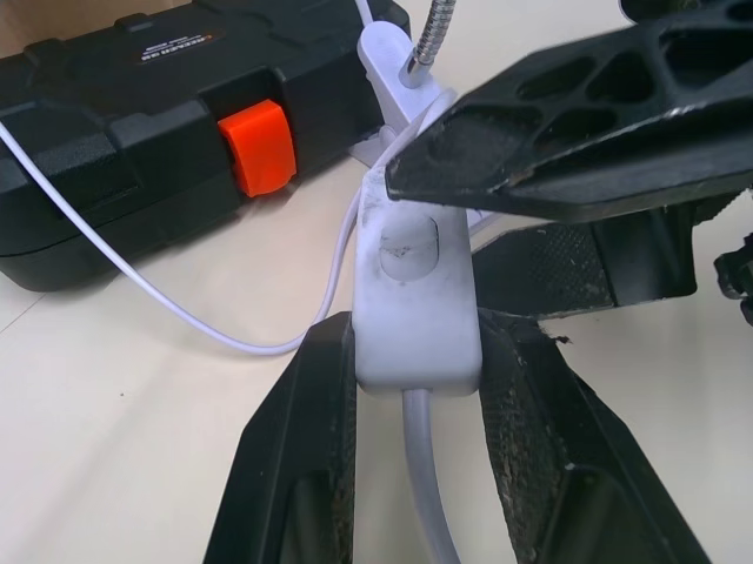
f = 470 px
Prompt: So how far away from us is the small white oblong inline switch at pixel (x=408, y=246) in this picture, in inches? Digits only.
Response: 3.6

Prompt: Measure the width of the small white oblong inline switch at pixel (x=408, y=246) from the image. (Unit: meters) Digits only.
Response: 0.011

